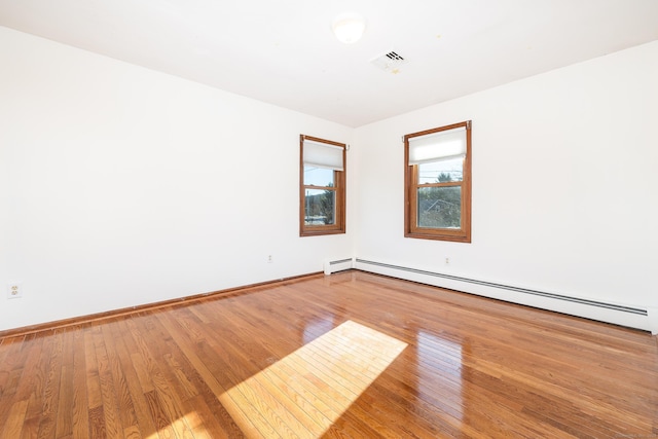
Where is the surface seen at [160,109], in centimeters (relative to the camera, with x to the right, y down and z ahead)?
(-193, -126, 323)

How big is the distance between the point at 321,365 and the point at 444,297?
2.23 meters

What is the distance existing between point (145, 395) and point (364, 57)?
3312 mm

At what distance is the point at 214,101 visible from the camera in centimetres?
363

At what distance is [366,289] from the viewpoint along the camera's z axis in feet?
13.1

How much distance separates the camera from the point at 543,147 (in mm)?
3213

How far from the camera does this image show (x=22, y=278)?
8.27ft

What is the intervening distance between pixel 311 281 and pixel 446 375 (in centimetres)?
273

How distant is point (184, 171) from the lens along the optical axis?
341 centimetres

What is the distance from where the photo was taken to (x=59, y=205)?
267 cm

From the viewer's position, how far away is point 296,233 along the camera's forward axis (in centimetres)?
454

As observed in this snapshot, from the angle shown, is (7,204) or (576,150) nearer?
(7,204)

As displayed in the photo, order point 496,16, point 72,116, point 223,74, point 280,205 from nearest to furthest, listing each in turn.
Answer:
point 496,16
point 72,116
point 223,74
point 280,205

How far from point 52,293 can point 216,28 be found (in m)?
2.87

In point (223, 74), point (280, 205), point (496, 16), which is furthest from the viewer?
point (280, 205)

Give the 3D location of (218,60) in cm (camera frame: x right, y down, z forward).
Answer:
(-116, -168, 297)

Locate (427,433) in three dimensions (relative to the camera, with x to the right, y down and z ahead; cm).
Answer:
(49, 107, 140)

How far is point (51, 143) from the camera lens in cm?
264

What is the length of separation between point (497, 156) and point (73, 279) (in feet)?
16.1

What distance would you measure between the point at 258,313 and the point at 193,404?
1.43 metres

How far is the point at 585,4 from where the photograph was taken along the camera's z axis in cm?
215

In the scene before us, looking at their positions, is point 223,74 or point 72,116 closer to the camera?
point 72,116
